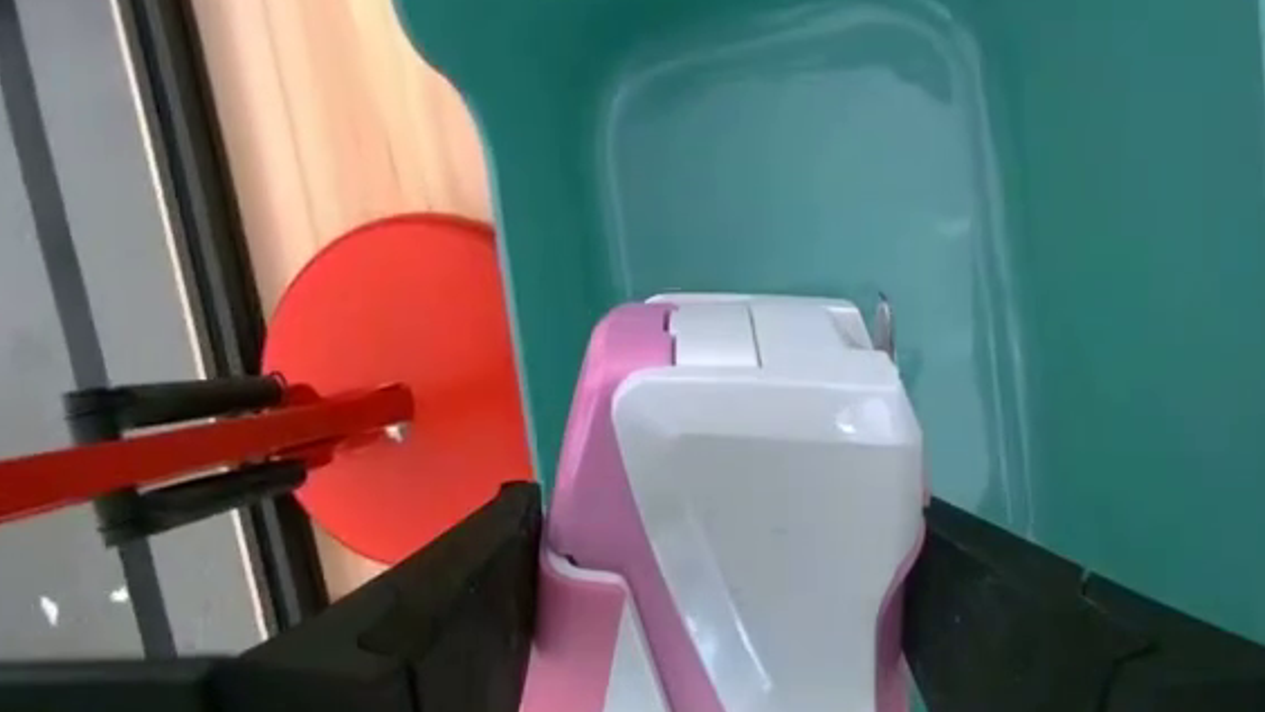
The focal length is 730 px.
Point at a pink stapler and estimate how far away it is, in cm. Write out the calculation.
Pixel: (738, 522)
Edge pixels: (545, 538), (913, 558)
Span in pixels = sqrt((913 - 545)^2 + (558 - 538)^2) = 369 px
Actual span: about 4.4 cm
Depth = focal length * actual span / span in pixels = 730 * 4.4 / 369 = 8.7 cm
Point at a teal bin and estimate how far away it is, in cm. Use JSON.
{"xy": [987, 151], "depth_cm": 25.7}
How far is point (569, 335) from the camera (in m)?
0.245
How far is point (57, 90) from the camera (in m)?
1.332
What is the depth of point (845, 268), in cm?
27.0
